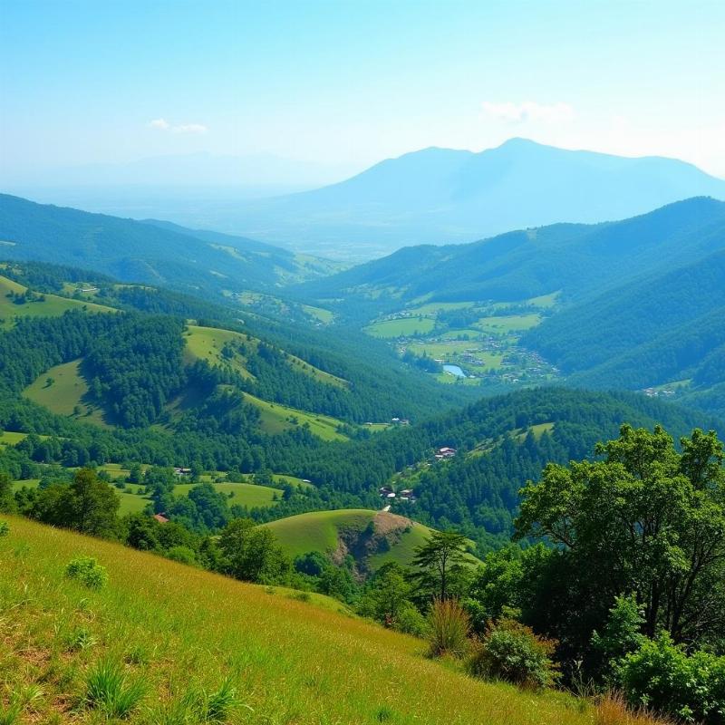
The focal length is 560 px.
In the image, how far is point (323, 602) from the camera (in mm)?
50000

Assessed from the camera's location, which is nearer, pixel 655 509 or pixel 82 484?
pixel 655 509

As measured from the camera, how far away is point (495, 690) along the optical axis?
547 inches

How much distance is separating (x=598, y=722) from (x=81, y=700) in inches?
367

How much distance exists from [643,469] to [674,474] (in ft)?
4.30

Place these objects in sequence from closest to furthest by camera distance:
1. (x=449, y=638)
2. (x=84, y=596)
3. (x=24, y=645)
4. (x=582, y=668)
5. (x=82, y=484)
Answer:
(x=24, y=645) < (x=84, y=596) < (x=449, y=638) < (x=582, y=668) < (x=82, y=484)

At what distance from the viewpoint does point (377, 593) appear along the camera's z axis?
193 feet

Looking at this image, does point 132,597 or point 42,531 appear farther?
point 42,531

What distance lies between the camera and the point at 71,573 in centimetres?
1159

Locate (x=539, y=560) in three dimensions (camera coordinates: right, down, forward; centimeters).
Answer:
(1045, 1168, 3275)

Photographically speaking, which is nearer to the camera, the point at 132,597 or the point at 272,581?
the point at 132,597

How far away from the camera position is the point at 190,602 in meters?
13.0

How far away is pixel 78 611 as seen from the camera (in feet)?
31.1

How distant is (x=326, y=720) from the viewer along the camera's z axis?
8.08 metres

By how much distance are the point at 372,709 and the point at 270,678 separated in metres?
1.79

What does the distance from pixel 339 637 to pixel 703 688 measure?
9.03 m

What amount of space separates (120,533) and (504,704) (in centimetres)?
5365

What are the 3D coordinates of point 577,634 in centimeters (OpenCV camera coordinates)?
(995, 1259, 2567)

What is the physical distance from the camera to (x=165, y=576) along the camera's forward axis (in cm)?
1622

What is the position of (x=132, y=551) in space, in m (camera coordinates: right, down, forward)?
(-10.86, 8.93, 26.23)

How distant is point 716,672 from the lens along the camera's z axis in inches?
546

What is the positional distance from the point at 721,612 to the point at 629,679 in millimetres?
14619

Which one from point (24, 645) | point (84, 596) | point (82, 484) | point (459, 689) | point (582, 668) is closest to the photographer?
point (24, 645)
